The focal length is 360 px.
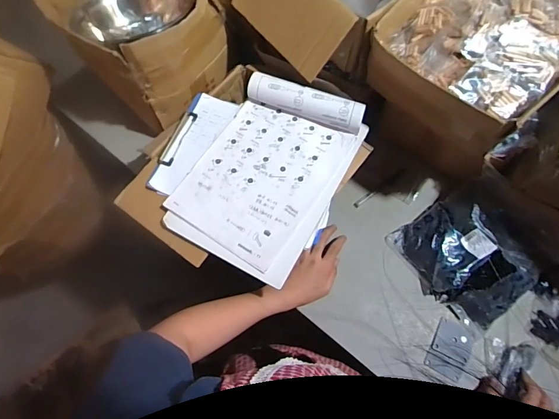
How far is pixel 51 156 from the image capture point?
903 millimetres

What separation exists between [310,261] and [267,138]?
0.24 metres

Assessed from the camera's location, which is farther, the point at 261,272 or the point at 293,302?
the point at 293,302

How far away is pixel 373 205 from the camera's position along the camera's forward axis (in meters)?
0.74

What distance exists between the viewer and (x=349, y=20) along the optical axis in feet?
1.84

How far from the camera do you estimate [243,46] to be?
80.6cm

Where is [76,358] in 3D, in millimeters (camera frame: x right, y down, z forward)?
(-525, 386, 945)

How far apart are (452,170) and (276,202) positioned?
13.78 inches

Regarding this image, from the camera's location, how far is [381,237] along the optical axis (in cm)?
72.8

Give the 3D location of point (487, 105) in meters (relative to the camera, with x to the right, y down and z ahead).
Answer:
(0.300, -0.150, 0.517)

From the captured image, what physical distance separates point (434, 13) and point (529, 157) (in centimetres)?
28.7

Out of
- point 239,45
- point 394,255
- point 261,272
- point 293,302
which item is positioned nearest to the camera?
point 261,272

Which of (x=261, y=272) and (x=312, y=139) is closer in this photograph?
(x=261, y=272)

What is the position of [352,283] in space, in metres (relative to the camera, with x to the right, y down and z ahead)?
(0.140, 0.142, 0.688)

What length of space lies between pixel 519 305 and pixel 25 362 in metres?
1.84

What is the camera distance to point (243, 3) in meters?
0.66

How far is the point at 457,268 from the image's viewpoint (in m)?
0.65

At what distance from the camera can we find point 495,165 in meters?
0.63

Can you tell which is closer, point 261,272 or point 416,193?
point 261,272

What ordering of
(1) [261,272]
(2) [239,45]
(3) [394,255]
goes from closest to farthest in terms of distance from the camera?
(1) [261,272]
(3) [394,255]
(2) [239,45]

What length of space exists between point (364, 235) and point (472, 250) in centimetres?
19.4

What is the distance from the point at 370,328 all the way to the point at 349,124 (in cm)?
37.0

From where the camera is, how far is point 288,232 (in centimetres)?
58.7
